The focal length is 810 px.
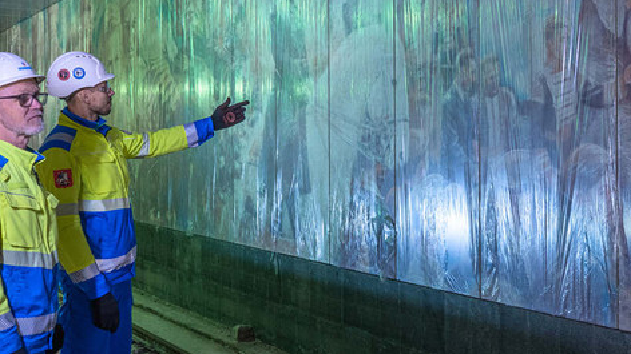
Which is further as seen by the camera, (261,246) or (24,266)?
(261,246)

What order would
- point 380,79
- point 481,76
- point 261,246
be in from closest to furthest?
point 481,76, point 380,79, point 261,246

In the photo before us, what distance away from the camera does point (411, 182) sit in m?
5.86

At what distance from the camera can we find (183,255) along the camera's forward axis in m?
9.91

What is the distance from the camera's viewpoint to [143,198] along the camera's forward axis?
11.1 metres

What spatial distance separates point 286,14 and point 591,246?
4011mm

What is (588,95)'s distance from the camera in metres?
4.39

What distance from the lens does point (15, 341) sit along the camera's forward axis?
311cm

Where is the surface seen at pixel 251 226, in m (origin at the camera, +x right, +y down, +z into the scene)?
(-0.64, 0.50, 8.26)

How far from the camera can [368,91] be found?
6.34 m

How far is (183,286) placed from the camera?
9.99 m

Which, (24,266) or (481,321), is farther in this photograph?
(481,321)

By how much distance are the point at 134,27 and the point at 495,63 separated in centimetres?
717

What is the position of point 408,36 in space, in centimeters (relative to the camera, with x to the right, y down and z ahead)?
(67, -102, 584)

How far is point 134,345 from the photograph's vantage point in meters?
8.79

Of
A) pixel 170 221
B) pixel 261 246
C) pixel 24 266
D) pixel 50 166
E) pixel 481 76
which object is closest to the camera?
pixel 24 266

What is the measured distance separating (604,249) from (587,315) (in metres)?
0.41

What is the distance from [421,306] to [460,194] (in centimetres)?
100

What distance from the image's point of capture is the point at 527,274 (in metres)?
4.87

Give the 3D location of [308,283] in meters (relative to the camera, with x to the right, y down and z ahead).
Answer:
(-0.06, 0.96, 7.32)

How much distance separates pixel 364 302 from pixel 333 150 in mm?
1301

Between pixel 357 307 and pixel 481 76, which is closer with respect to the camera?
pixel 481 76

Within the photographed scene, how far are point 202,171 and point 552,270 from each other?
540 cm
